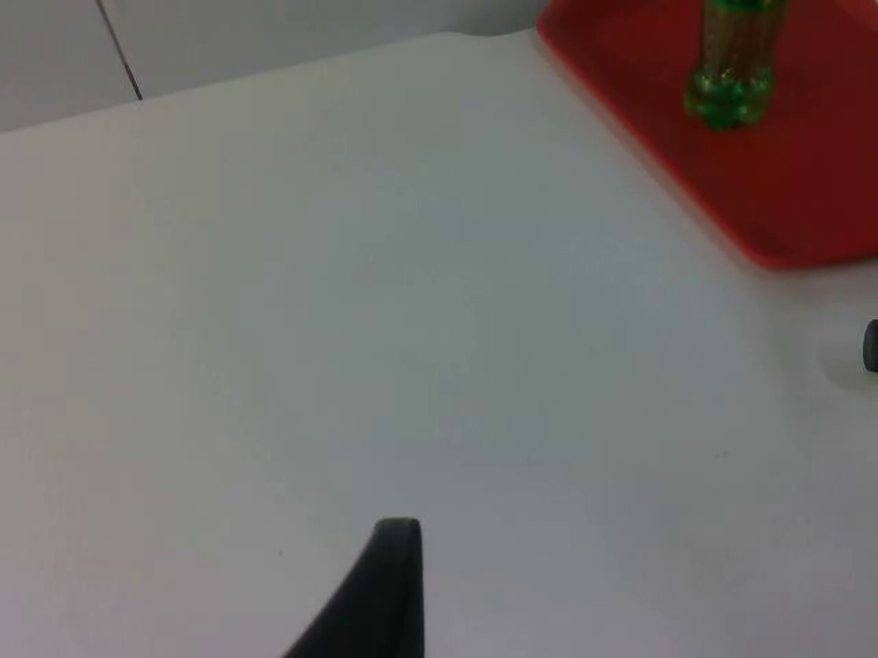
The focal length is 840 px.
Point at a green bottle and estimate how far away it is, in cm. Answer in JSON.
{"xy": [730, 89], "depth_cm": 60.2}
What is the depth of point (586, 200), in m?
0.593
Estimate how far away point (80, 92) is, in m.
0.699
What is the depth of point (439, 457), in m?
0.466
